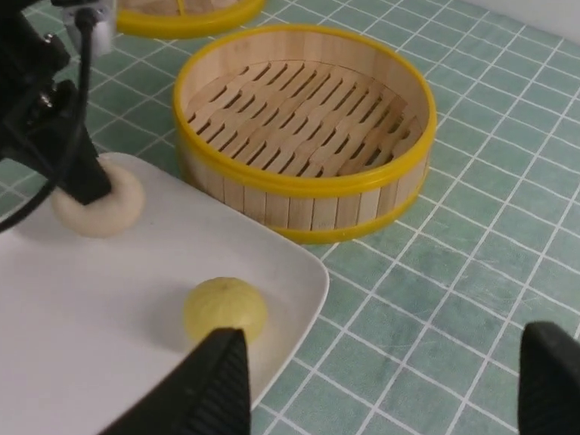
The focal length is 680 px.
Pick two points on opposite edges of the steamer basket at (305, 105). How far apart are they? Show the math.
Actual span ≈ 20.8 cm
Edge pixels: (178, 133), (434, 133)
Span in pixels = 434 − 178 = 256 px
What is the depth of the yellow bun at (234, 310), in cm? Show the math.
Actual span ≈ 5.5 cm
Edge pixels: (184, 310), (267, 310)
Span in pixels = 267 − 184 = 83 px
Distance = focal length × actual span / span in pixels = 680 × 5.5 / 83 = 45.1 cm
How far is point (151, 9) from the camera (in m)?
0.739
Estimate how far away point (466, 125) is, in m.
0.690
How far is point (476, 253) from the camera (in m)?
0.567
